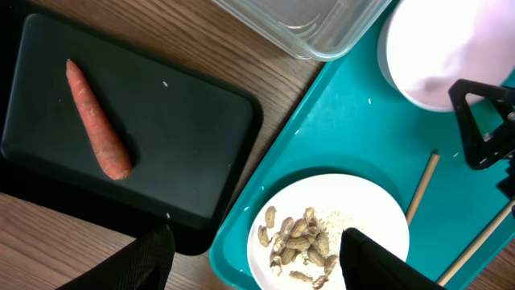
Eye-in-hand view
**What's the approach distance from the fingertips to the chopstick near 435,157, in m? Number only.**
0.186

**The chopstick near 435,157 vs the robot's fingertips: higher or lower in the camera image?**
higher

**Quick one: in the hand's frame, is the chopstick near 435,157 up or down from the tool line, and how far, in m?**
0.068 down

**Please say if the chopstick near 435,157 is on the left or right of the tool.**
right

